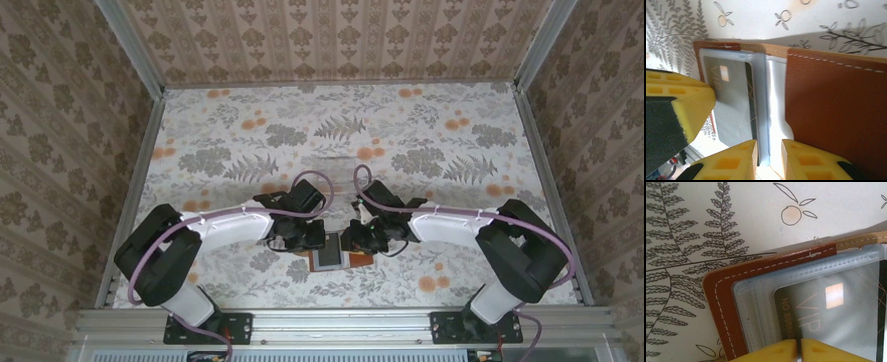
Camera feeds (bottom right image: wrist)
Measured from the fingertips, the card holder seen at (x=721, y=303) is 1.5 inches away.
